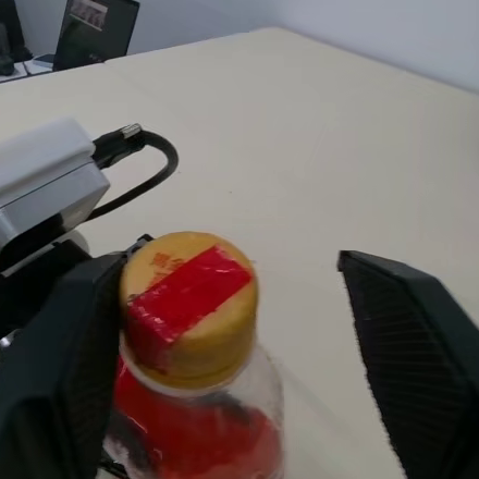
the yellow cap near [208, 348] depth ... 8.0 cm
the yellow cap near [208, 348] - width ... 2.6 cm
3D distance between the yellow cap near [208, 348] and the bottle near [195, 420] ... 3.8 cm
